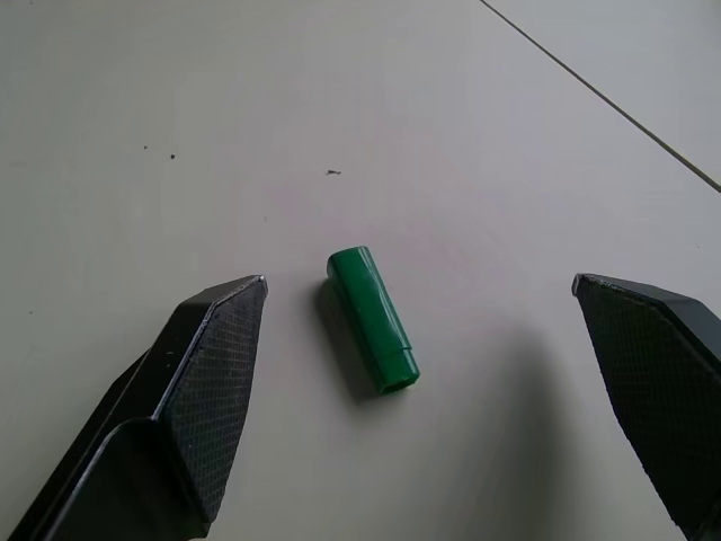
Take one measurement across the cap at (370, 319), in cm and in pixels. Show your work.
True size ≈ 1.1 cm
Edge pixels: (351, 328), (394, 309)
Size in pixels = √((394 - 351)² + (328 - 309)²) = 47 px
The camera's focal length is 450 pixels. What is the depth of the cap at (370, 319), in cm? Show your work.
Distance from the camera = focal length · true size / size in pixels = 450 · 1.1 / 47 = 10.5 cm
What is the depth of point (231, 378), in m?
0.078
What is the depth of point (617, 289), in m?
0.084
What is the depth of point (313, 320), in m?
0.112
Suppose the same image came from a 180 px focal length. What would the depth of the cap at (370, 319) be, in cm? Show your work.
Distance from the camera = focal length · true size / size in pixels = 180 · 1.1 / 47 = 4.2 cm
